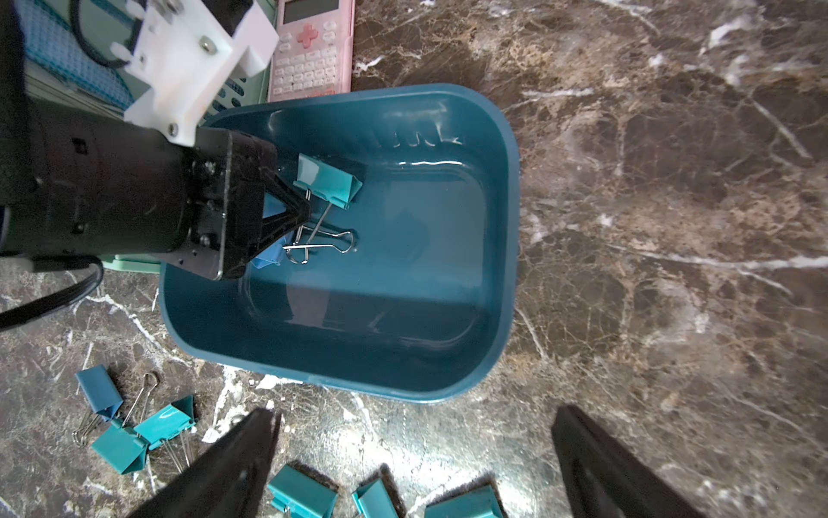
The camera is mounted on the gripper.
Where does the pink calculator sit laterally compared with the fingertips?
1. left 90 millimeters
2. right 90 millimeters
1. left 90 millimeters

What offset, measured in the gripper's frame, separates the fingertips from the blue binder clip at (119,445)?
1. left 280 millimeters, up 184 millimeters and forward 109 millimeters
2. left 280 millimeters, down 184 millimeters and forward 109 millimeters
3. right 280 millimeters, down 184 millimeters and forward 109 millimeters
4. right 280 millimeters, up 184 millimeters and forward 109 millimeters
2. left 280 millimeters, down 184 millimeters and forward 109 millimeters

Relative to the gripper's current aim, how far over and up or down is the teal clip at (303,497)?
1. left 82 millimeters and down 160 millimeters
2. left 82 millimeters and up 160 millimeters
3. right 82 millimeters and down 160 millimeters
4. right 82 millimeters and up 160 millimeters
1. left 82 millimeters and down 160 millimeters

